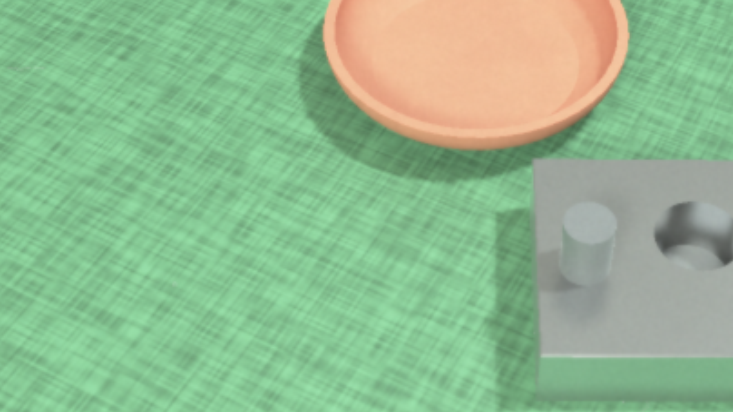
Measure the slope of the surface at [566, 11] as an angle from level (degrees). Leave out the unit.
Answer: 34
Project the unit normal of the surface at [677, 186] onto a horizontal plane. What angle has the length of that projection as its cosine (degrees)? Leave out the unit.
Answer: 90
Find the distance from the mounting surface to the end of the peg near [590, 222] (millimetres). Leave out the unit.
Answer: 20
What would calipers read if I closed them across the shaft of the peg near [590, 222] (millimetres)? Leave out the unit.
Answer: 15
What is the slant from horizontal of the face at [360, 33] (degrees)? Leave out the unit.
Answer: 39
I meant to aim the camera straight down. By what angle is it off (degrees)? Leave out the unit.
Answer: 40
